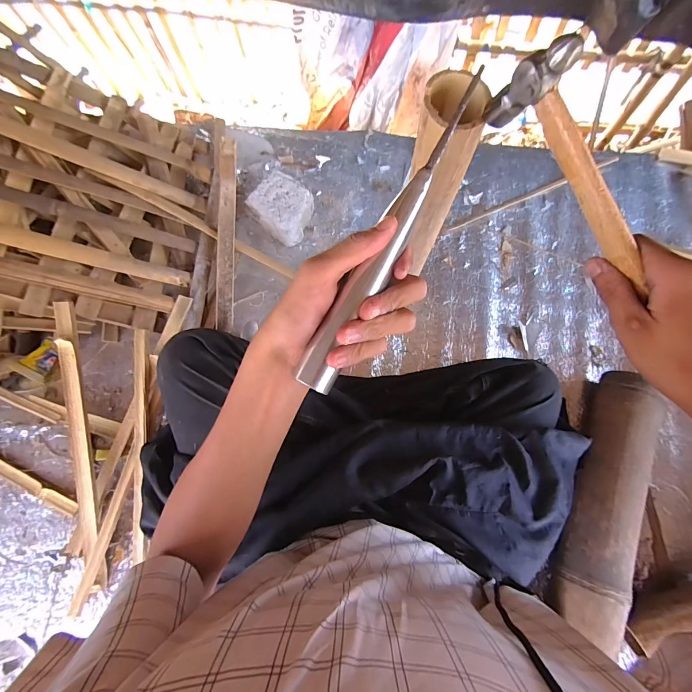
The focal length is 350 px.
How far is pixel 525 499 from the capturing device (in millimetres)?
536

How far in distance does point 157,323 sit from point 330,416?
421 millimetres

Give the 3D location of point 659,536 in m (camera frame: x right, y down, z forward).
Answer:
(0.582, 0.352, 0.652)

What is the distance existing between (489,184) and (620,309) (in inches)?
27.30

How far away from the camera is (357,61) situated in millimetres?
1153

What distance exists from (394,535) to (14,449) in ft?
2.450

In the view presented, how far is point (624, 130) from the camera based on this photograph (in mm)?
1399

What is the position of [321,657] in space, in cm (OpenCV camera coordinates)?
(-1.3, 17.3, 19.6)

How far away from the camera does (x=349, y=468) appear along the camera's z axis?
511 millimetres

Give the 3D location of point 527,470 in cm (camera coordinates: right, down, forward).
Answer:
(28.1, 19.3, 54.6)

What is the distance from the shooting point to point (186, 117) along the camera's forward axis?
1562 millimetres

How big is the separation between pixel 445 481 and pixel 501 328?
40.3 cm

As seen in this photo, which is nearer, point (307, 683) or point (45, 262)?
point (307, 683)

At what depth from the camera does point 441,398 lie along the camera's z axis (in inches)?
24.63

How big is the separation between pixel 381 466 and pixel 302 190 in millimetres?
591

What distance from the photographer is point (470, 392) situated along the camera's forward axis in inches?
23.83

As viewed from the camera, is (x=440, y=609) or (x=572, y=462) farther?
(x=572, y=462)

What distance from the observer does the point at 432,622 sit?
0.247m

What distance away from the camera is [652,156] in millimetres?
856

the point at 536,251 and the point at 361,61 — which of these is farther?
the point at 361,61

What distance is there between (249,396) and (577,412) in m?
0.716

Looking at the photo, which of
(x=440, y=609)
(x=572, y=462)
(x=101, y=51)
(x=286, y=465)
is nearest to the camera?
(x=440, y=609)

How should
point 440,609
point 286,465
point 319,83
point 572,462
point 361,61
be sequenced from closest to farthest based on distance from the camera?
1. point 440,609
2. point 286,465
3. point 572,462
4. point 361,61
5. point 319,83
